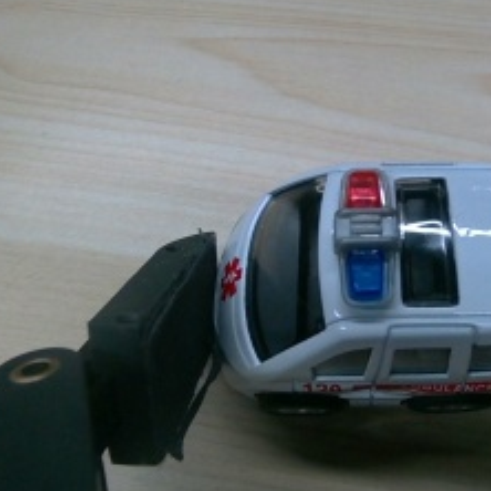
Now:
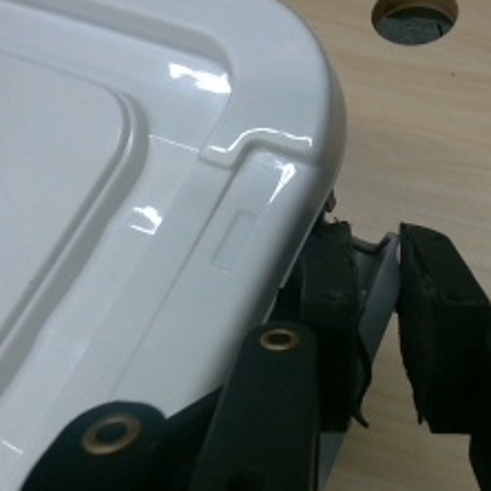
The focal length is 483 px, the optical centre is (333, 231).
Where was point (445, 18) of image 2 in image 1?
out of view
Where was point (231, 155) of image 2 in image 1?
out of view
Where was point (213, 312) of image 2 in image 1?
out of view
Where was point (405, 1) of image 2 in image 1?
out of view
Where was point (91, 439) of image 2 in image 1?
on the gripper
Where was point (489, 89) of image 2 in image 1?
out of view
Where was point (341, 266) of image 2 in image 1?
on the gripper
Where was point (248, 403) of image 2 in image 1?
on the gripper
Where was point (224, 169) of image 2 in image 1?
out of view
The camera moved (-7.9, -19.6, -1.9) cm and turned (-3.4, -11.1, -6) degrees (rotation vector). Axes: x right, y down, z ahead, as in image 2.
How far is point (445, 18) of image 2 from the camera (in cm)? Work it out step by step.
Same point in image 1: out of view, so can't triangulate
Depth ≈ 28.9 cm
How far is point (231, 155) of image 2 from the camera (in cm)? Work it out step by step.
Same point in image 1: out of view, so can't triangulate
Depth ≈ 10.9 cm
